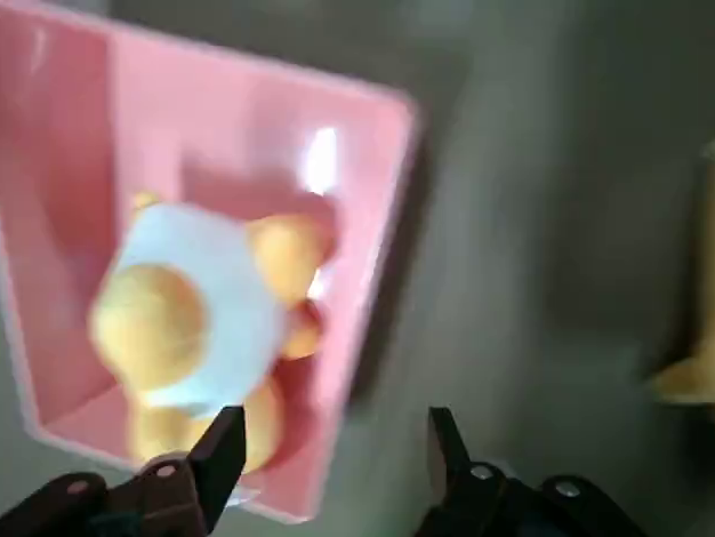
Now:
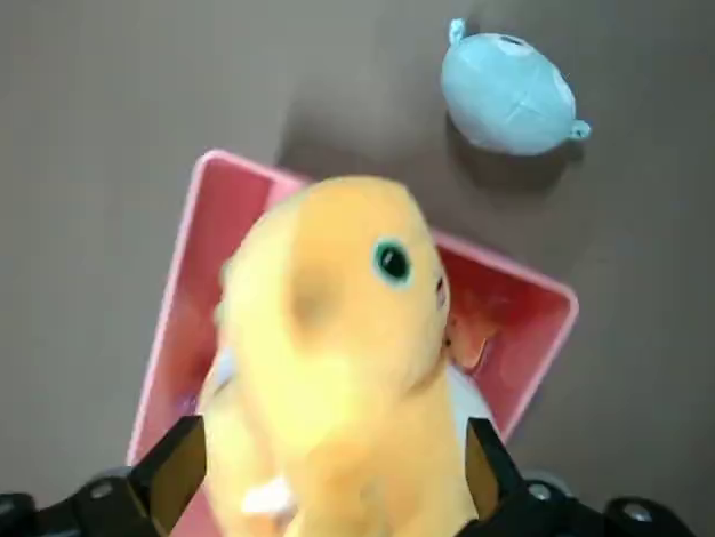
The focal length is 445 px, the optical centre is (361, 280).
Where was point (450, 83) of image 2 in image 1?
out of view
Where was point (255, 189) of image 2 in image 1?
[77, 46]
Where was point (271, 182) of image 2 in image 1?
[103, 38]
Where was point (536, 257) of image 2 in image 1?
[424, 83]
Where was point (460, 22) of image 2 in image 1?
out of view
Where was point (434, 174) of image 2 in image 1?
out of view
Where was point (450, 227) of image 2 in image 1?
[319, 62]
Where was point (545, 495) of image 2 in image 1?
on the gripper
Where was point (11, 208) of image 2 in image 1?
out of view
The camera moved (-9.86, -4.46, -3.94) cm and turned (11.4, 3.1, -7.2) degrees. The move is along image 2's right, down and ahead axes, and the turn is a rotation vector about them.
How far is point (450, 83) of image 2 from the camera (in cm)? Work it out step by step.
In image 1: out of view, so can't triangulate
Depth ≈ 27.7 cm
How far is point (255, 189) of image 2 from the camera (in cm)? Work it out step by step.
In image 1: (77, 46)
Lens distortion: small
With the camera's turn undone = (77, 46) rotated by (-11.4, -3.1, 7.2) degrees = (94, 112)
Disparity in x = 94 − 255 = -161 px
Pixels from centre = 94 − 361 = -267 px
Depth = (focal length × move right − pixels from centre × move ahead) / disparity = (445 × (-9.86) − (-267) × (-3.94)) / (-161) = (-4387.7 − 1051.98) / (-161) = -5439.68 / (-161) = 33.8 cm
